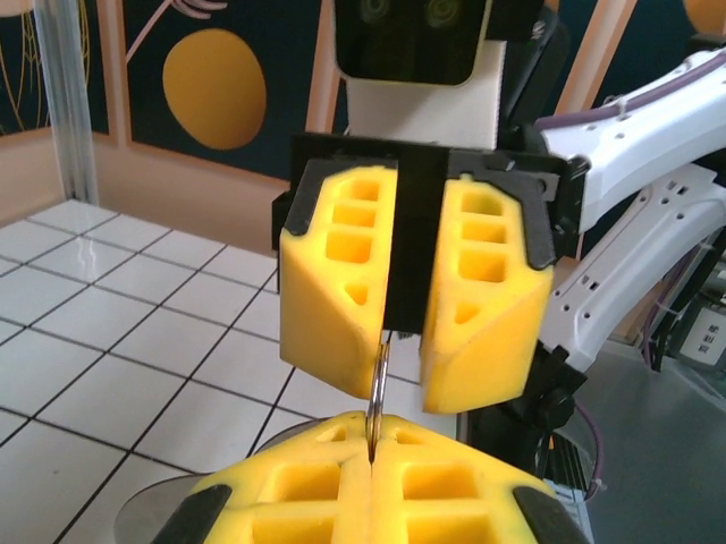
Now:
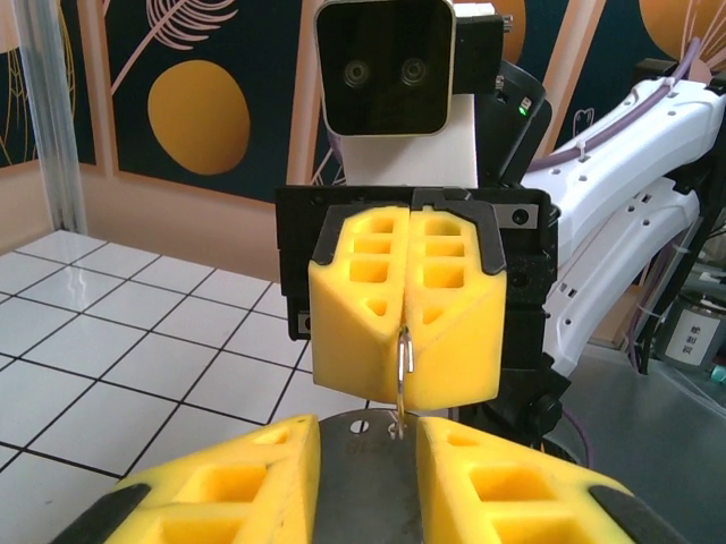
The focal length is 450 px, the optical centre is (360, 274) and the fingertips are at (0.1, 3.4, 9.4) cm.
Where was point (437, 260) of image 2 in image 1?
[475, 244]
